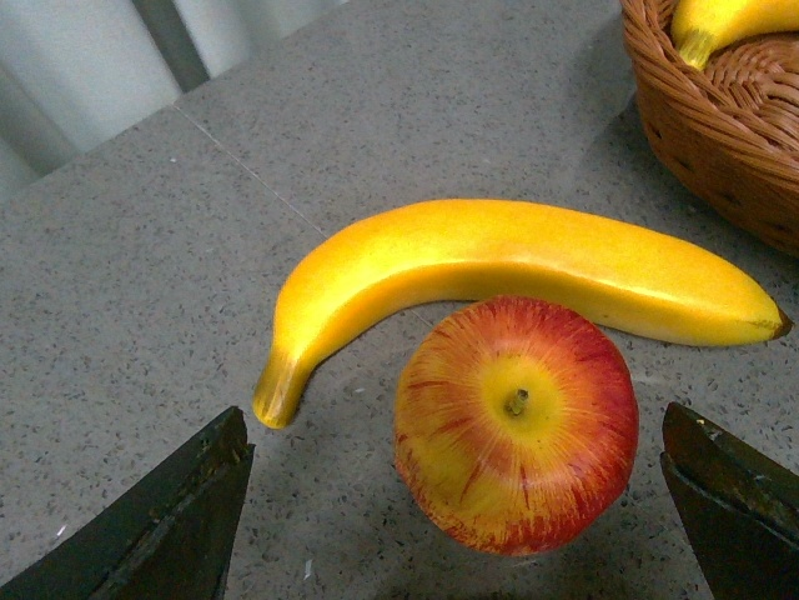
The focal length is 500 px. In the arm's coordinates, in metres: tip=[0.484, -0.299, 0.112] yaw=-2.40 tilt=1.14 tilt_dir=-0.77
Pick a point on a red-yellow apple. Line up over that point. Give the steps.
Red-yellow apple: at (517, 406)
Spot straight below the gripper: (445, 446)
Gap right in the picture ≈ 0.019 m
Gap up in the picture ≈ 0.011 m
Picture right, in the arm's axes = (cos(yaw), sin(yaw)) = (cos(-2.40), sin(-2.40)) = (-0.737, -0.675)
Picture up, in the arm's axes = (-sin(yaw), cos(yaw)) = (0.675, -0.737)
Move = gap right × picture right + gap up × picture up = 0.019 × (-0.737, -0.675) + 0.011 × (0.675, -0.737) = (-0.007, -0.021) m
New position = tip + move = (0.484, -0.299) + (-0.007, -0.021) = (0.477, -0.320) m
Length of the move = √((-0.007)² + (-0.021)²) = 0.022 m
Lined up already (within 0.02 m)? 0.022 ≥ 0.02, so no
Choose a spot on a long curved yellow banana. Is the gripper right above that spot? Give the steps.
Long curved yellow banana: at (637, 280)
Spot straight below the gripper: (445, 446)
Gap right in the picture ≈ 0.069 m
Gap up in the picture ≈ 0.068 m
Picture right, in the arm's axes = (cos(yaw), sin(yaw)) = (cos(-2.40), sin(-2.40)) = (-0.737, -0.675)
Picture up, in the arm's axes = (-sin(yaw), cos(yaw)) = (0.675, -0.737)
Move = gap right × picture right + gap up × picture up = 0.069 × (-0.737, -0.675) + 0.068 × (0.675, -0.737) = (-0.005, -0.097) m
New position = tip + move = (0.484, -0.299) + (-0.005, -0.097) = (0.479, -0.396) m
Length of the move = √((-0.005)² + (-0.097)²) = 0.097 m
Lined up (within 0.02 m)? 0.097 ≥ 0.02, so no
